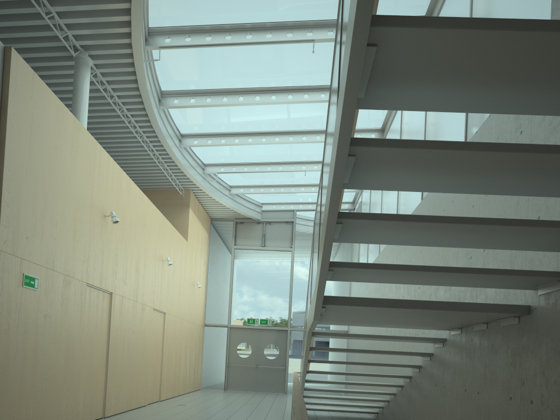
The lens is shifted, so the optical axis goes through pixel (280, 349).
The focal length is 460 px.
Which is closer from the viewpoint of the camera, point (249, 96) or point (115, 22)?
point (115, 22)

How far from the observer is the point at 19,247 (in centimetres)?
500

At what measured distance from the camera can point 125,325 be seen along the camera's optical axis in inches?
323

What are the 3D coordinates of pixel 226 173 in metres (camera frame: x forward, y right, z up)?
(12.01, -1.39, 4.55)

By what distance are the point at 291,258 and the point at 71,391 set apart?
1017 cm

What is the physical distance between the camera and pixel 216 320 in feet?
50.3

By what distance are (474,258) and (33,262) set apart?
15.6ft

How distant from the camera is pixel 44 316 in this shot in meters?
5.54

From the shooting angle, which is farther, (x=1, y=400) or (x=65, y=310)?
(x=65, y=310)

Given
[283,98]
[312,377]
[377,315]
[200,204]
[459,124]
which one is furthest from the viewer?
[312,377]

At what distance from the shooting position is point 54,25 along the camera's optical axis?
20.0 ft

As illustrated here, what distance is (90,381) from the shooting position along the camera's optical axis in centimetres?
697

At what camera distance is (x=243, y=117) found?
9541 mm

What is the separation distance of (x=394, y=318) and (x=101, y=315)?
4914mm

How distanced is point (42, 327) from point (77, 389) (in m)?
1.29

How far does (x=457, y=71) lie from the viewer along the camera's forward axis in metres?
1.67

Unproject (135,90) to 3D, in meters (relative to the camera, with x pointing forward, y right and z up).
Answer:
(7.61, -2.37, 4.23)

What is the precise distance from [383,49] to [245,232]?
14231 millimetres

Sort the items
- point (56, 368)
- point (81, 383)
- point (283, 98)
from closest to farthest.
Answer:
point (56, 368), point (81, 383), point (283, 98)

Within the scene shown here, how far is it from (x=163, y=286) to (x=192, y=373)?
408 cm

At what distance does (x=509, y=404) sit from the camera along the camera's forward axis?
3.62m

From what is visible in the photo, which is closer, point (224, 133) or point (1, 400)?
point (1, 400)

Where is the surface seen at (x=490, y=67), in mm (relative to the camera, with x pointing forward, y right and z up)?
(1637, 741, 992)
